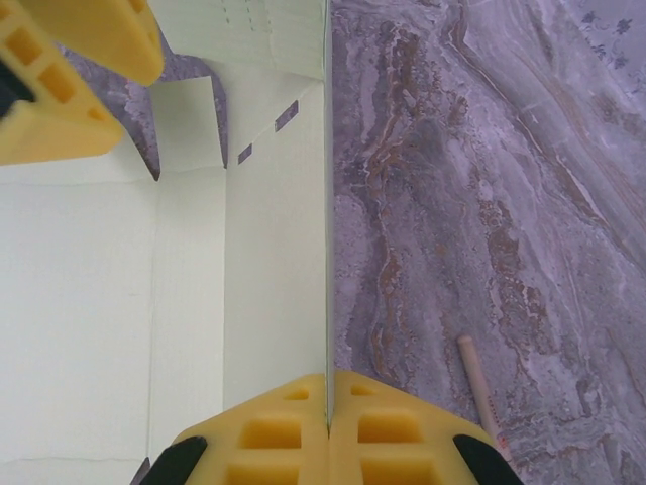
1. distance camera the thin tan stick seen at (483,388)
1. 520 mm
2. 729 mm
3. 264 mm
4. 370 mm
3. 264 mm
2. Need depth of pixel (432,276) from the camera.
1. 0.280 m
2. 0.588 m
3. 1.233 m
1. 0.280 m
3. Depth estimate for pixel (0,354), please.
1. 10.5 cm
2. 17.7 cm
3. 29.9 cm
2. 17.7 cm
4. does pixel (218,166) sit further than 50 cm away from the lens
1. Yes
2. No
2. No
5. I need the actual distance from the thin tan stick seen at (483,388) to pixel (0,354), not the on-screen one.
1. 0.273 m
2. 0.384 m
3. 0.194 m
1. 0.273 m
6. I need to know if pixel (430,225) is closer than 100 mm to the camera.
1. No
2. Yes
1. No
